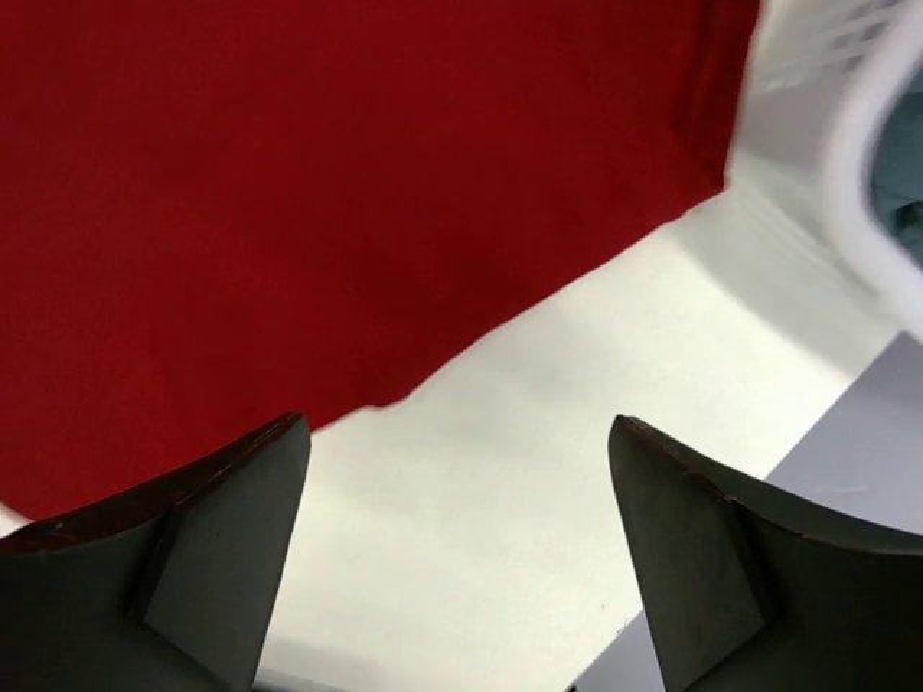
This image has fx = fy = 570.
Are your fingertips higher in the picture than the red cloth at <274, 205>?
No.
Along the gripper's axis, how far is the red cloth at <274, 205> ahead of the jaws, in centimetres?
About 10.2 cm along the axis.
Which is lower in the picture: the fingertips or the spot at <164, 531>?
In the picture, the spot at <164, 531> appears lower than the fingertips.
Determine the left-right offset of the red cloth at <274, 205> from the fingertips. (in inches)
2.8 in to the left, more or less.
